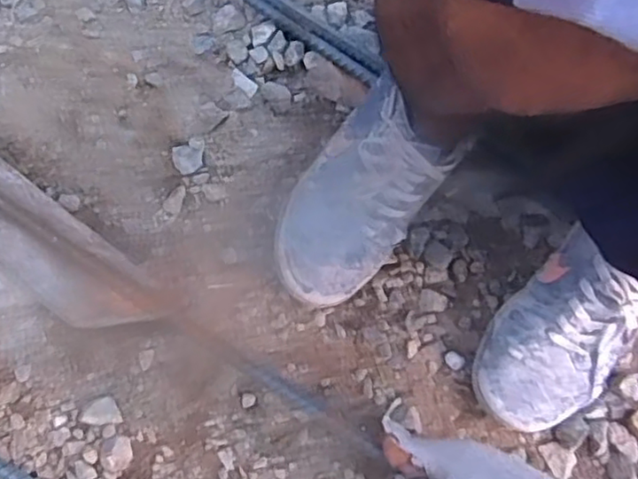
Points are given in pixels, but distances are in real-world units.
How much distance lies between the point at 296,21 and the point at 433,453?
0.41 m

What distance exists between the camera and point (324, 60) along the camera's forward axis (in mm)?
628

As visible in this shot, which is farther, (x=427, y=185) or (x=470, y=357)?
(x=470, y=357)

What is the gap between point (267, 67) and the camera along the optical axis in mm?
638

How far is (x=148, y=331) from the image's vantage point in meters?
0.59

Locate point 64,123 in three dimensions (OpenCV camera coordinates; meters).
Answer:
(-0.248, -0.112, 0.584)

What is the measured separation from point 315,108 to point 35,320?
33.9cm

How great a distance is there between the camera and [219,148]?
0.62 m

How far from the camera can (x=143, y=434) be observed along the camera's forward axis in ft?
1.87

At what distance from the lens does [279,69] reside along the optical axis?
0.64 m

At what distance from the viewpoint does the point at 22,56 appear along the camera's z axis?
578 mm

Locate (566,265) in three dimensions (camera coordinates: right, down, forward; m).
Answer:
(0.203, 0.019, 0.595)

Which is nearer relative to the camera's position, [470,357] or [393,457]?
[393,457]

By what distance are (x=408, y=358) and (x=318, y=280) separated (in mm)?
114

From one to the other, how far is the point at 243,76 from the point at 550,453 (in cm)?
44.6

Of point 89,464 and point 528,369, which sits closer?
point 89,464

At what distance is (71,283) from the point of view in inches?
20.63

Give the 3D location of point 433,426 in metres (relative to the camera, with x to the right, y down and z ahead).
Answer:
(0.097, 0.165, 0.622)

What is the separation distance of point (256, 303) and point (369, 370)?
11.8 cm

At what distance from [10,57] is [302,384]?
1.384ft

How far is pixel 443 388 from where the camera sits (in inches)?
24.80
